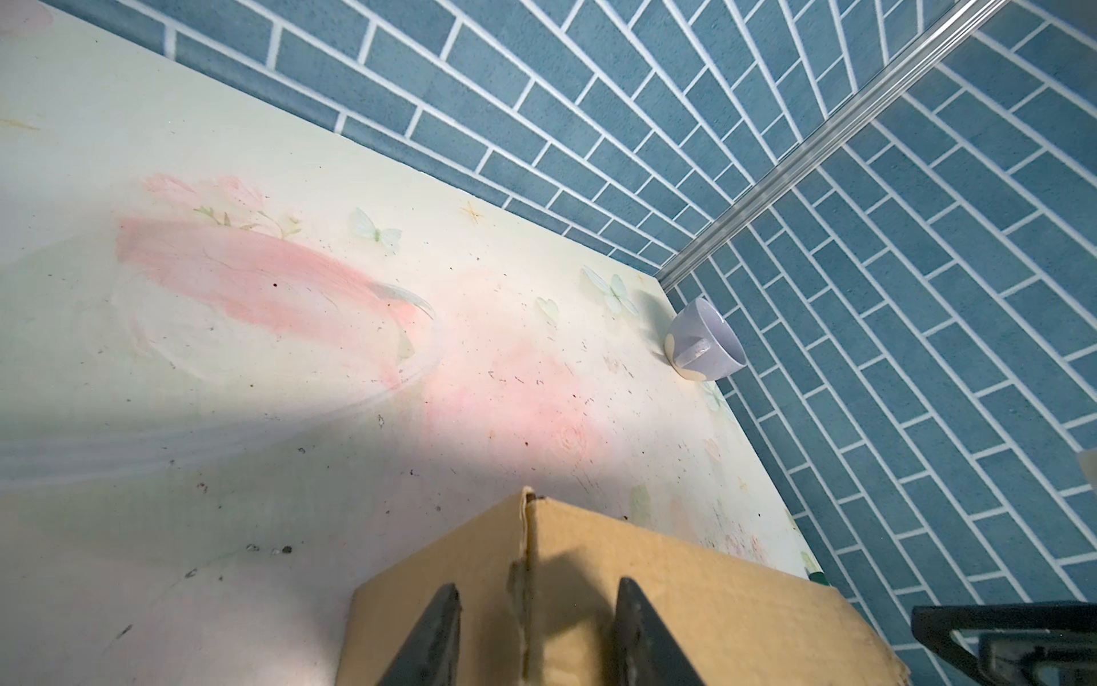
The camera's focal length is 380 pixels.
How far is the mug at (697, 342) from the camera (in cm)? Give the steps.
Real size: about 10.8 cm
Endpoints: (676, 316), (725, 376)
Size in the image = sqrt((725 - 676)^2 + (376 - 316)^2) = 77 px
Distance = focal length * real size / size in the image = 380 * 10.8 / 77 = 53.3 cm
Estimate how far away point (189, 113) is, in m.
0.275
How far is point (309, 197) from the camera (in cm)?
30.6
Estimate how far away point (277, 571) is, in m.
0.177
